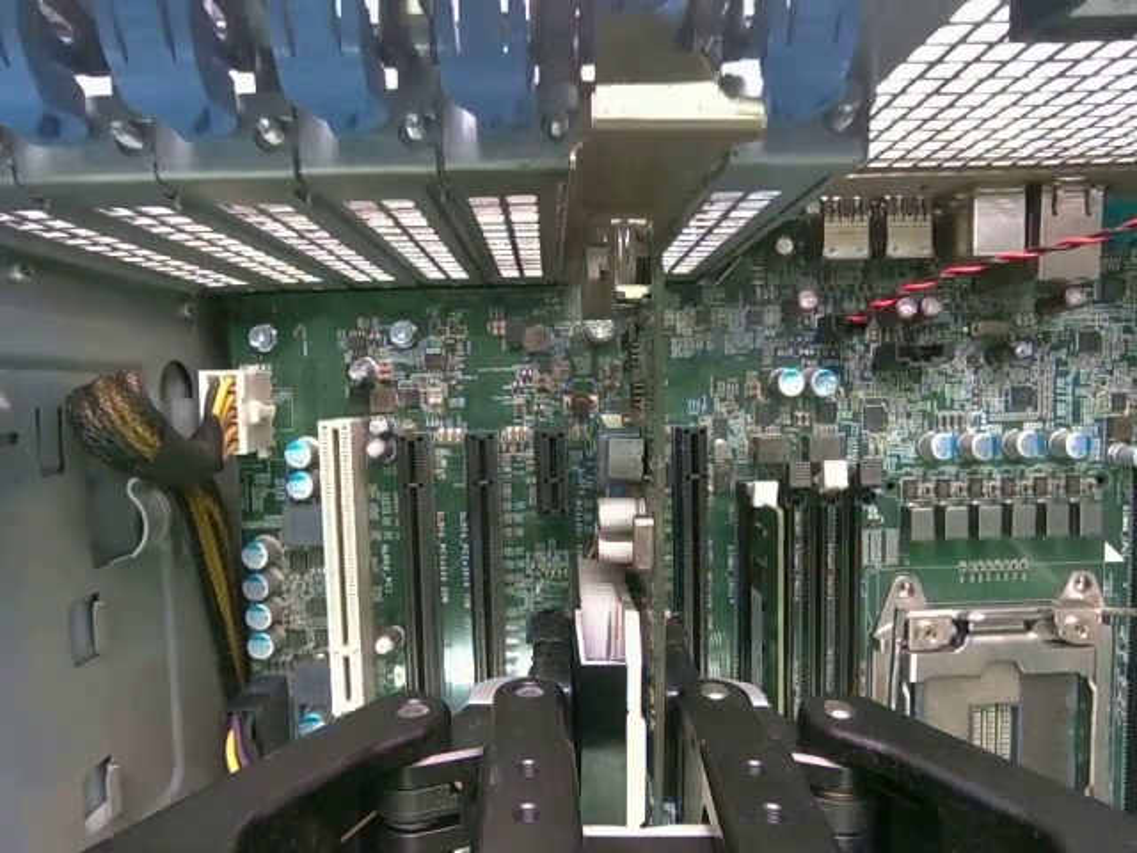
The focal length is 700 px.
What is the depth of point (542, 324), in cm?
20.8
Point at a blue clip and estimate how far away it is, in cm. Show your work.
Position in the image: (356, 73)
Edge pixels: (279, 74), (371, 54)
Span in pixels = sqrt((371 - 279)**2 + (74 - 54)**2) = 94 px
True span ~ 1.1 cm
Depth = focal length * true span / span in pixels = 700 * 1.1 / 94 = 8.2 cm
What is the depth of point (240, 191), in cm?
10.5
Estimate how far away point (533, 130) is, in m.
0.10
